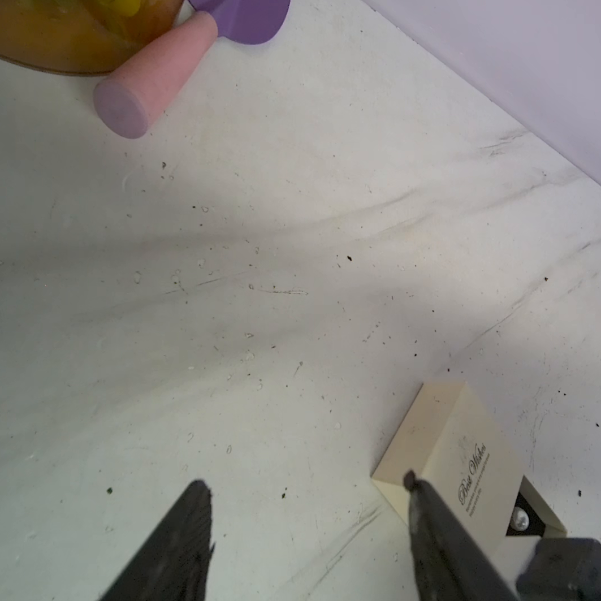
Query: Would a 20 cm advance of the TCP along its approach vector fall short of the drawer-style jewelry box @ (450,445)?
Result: no
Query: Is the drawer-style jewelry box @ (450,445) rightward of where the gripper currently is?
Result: yes
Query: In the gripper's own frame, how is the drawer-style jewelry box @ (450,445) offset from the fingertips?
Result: 8.2 cm to the right, 9.6 cm down, 10.2 cm forward
